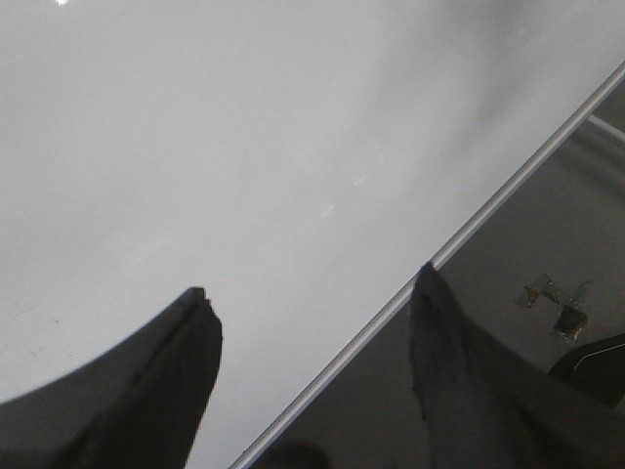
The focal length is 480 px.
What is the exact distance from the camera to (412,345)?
112 millimetres

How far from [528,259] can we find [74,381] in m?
1.166

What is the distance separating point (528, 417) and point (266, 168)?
310 millimetres

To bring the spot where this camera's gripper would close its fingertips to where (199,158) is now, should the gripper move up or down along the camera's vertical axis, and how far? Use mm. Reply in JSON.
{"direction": "up", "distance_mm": 72}

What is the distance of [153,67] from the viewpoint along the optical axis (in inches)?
11.95

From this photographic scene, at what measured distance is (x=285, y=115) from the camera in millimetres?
353

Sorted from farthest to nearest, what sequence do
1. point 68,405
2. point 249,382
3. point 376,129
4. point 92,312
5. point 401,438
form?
point 401,438 → point 249,382 → point 376,129 → point 92,312 → point 68,405

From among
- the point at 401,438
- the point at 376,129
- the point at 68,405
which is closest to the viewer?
the point at 68,405

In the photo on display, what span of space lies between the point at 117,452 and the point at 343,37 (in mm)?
335

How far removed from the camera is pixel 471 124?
43.8 centimetres

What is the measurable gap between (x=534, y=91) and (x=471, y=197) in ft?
0.377

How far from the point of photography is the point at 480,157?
0.459m

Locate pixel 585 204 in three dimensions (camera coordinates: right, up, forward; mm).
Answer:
(630, 23, 1126)

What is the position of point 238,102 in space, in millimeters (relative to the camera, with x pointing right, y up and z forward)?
(-52, 78, 335)

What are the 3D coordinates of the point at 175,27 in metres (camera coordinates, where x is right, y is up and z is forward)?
(-0.086, 0.116, 0.301)

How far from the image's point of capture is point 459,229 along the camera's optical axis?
1.575 feet

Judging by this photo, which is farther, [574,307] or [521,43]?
[574,307]

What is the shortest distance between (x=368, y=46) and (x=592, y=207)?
973mm

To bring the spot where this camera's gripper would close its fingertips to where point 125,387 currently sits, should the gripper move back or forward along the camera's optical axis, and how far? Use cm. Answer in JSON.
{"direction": "back", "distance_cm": 4.7}

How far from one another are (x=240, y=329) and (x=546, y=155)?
1.151ft

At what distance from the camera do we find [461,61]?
16.04 inches

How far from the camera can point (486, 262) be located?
1122 millimetres

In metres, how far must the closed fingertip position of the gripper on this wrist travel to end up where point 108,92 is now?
0.245

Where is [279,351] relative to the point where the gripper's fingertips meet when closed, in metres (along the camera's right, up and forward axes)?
(-0.029, -0.087, 0.308)

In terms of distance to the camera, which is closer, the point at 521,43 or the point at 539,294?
the point at 521,43

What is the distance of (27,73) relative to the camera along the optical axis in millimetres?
276

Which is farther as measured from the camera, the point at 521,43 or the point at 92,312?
the point at 521,43
